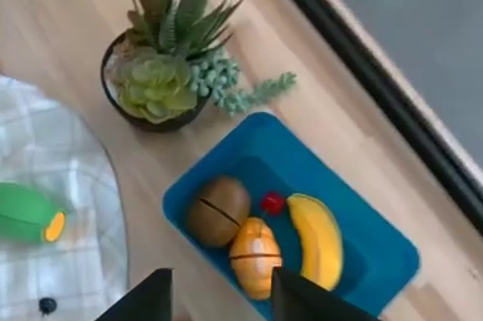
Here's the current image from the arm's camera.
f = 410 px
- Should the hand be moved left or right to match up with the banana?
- Right.
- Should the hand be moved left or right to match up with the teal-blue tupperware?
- Right.
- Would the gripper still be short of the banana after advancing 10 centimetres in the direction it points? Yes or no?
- yes
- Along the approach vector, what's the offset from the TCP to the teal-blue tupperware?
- 24.9 centimetres more.
